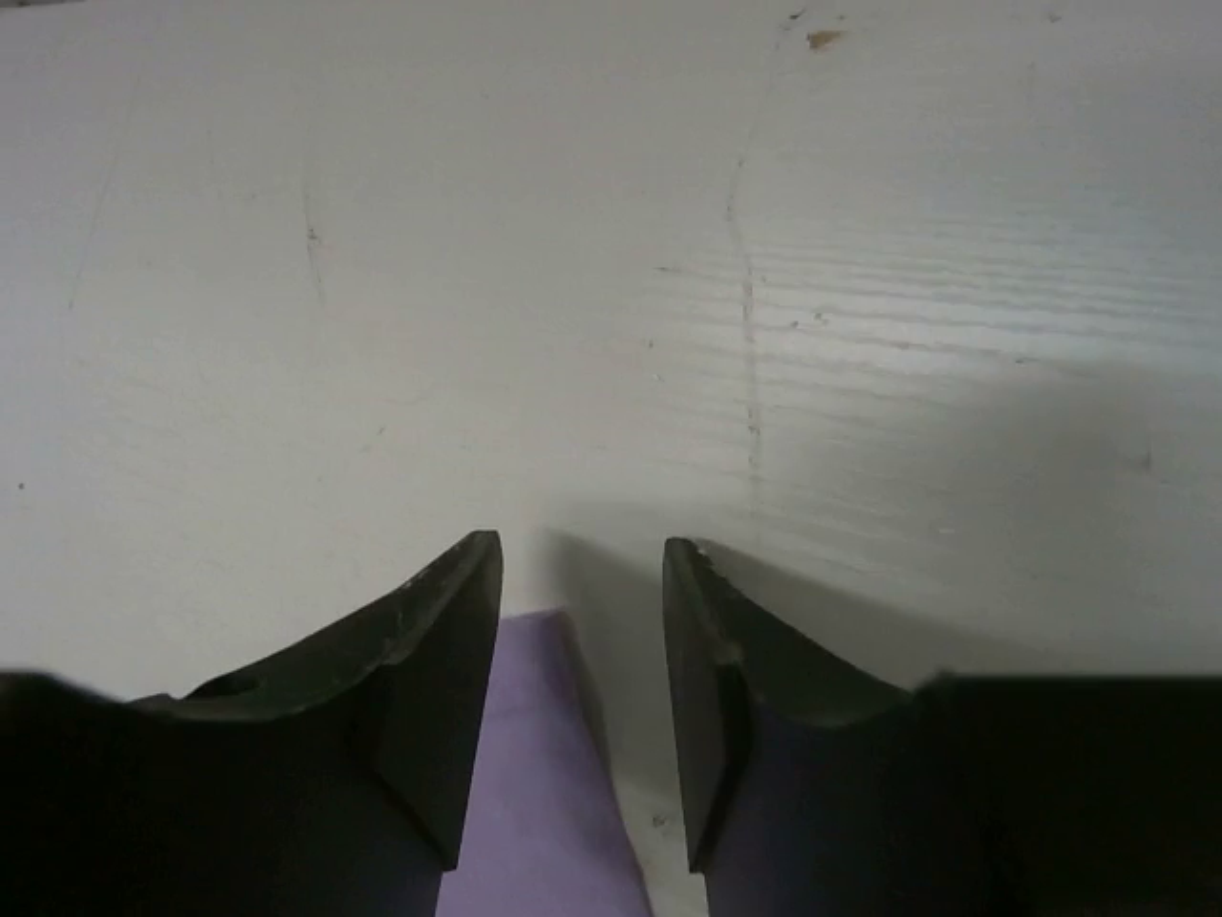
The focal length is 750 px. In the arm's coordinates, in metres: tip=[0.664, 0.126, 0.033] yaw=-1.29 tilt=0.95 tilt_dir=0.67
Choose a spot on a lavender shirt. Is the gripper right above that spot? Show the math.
Lavender shirt: at (535, 765)
Spot straight below the gripper: (600, 548)
Offset right in the picture: about -0.016 m
Offset up in the picture: about -0.049 m
Picture right, in the arm's axes = (cos(yaw), sin(yaw)) = (cos(-1.29), sin(-1.29)) = (0.277, -0.961)
Picture up, in the arm's axes = (-sin(yaw), cos(yaw)) = (0.961, 0.277)
Move = offset right * picture right + offset up * picture up = -0.016 * (0.277, -0.961) + (-0.049) * (0.961, 0.277) = (-0.052, 0.002) m
Target = tip + move = (0.664, 0.126) + (-0.052, 0.002) = (0.612, 0.128) m
Length of the move = sqrt((-0.052)^2 + 0.002^2) = 0.052 m
Lined up (within 0.02 m)? 0.052 >= 0.02, so no
